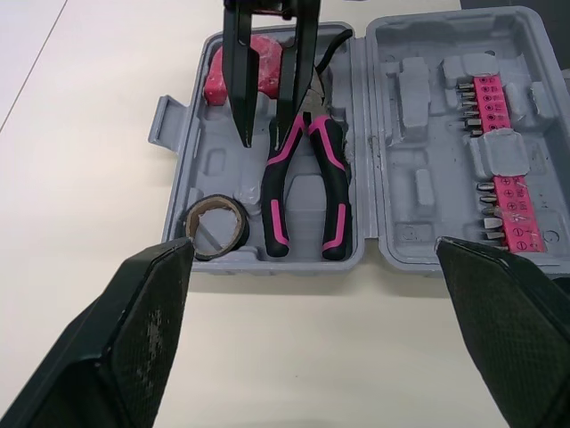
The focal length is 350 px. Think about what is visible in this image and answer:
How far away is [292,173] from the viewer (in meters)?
0.23

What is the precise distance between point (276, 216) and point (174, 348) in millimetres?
127

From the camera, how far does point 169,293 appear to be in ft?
0.26

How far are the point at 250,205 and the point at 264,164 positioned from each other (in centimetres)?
3.3

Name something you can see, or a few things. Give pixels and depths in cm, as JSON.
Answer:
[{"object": "pliers", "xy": [331, 187], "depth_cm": 20.9}]

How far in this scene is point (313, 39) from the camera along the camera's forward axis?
17.9 cm

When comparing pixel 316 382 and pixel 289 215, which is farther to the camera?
pixel 289 215

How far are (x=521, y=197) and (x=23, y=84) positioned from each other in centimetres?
42.9

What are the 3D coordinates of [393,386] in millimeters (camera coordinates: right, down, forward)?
(54, 86, 177)

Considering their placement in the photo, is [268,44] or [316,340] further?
[268,44]

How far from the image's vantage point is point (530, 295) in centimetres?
6.4

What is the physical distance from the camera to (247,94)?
0.19m

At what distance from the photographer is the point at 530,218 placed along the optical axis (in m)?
0.19

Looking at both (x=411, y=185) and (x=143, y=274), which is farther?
(x=411, y=185)

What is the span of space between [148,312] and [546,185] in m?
0.23

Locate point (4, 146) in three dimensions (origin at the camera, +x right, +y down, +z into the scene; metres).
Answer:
(-0.248, -0.061, 0.305)

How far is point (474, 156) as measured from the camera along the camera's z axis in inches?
8.16

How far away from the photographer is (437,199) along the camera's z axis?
0.21m
